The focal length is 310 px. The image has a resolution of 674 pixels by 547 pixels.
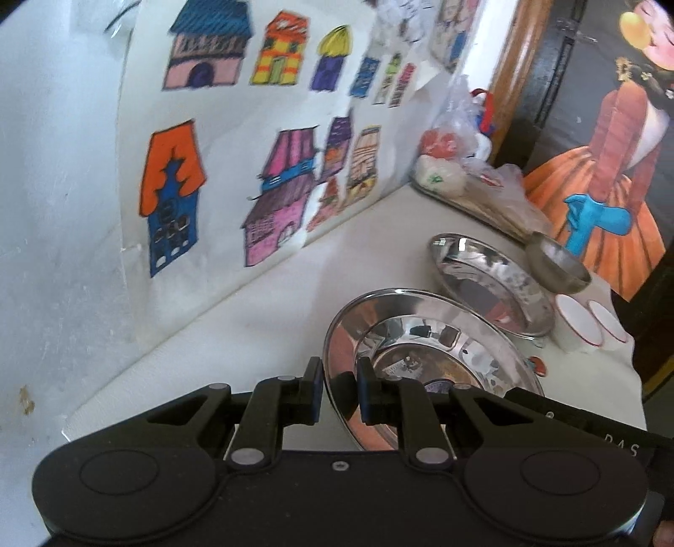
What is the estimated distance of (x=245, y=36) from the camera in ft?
0.37

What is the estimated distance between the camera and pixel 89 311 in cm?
12.1

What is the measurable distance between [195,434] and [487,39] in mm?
828

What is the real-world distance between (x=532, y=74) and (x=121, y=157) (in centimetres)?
101.1

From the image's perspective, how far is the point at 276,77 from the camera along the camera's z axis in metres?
0.15

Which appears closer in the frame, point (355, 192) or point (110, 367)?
point (110, 367)

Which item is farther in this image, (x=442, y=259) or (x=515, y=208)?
(x=515, y=208)

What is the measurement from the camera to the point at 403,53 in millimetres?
269

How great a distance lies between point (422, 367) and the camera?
20.0 centimetres

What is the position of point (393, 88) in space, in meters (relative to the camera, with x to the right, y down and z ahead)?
(0.061, -0.232, 0.305)

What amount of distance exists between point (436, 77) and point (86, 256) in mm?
538

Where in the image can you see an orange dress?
(607, 168)

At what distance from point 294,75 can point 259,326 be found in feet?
0.57

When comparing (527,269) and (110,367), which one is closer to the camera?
(110,367)

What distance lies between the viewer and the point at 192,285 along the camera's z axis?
0.19 m

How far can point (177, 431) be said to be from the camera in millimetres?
64

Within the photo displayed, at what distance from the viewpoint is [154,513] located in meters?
0.04

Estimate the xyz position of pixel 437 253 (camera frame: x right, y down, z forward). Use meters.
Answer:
(0.105, -0.039, 0.328)
